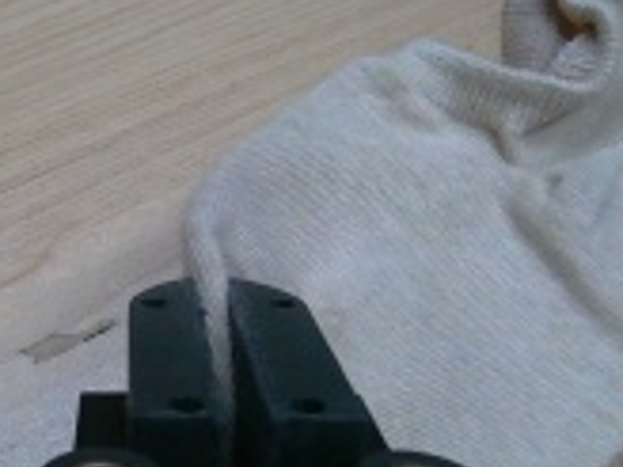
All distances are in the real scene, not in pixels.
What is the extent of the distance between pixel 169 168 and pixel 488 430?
0.095 m

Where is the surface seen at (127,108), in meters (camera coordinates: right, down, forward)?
(-0.044, -0.030, 0.195)

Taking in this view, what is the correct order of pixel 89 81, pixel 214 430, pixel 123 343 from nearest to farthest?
pixel 214 430, pixel 123 343, pixel 89 81

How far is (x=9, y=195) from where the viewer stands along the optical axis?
168 millimetres

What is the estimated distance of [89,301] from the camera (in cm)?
15.6

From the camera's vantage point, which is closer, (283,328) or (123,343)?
(283,328)

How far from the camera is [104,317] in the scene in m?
0.155

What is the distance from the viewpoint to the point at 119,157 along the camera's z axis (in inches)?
7.23

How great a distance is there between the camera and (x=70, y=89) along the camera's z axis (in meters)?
0.194

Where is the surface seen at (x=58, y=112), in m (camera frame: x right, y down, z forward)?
(-0.059, -0.029, 0.188)

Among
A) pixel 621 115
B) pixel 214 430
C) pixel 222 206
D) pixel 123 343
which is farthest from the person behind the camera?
pixel 621 115

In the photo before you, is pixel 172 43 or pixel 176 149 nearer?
pixel 176 149

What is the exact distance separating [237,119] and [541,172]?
73 millimetres

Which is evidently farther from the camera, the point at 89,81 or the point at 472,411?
the point at 89,81

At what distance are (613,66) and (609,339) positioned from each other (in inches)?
2.08

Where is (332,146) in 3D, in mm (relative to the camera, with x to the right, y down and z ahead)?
(3, -14, 138)

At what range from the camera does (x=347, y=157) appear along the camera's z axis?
0.138 meters

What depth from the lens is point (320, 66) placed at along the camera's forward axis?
224 mm

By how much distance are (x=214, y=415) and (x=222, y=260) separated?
0.120ft

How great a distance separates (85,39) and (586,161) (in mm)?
120

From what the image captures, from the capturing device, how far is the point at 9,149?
0.177 meters

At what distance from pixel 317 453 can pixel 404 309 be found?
0.055m

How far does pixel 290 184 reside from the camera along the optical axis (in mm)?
127
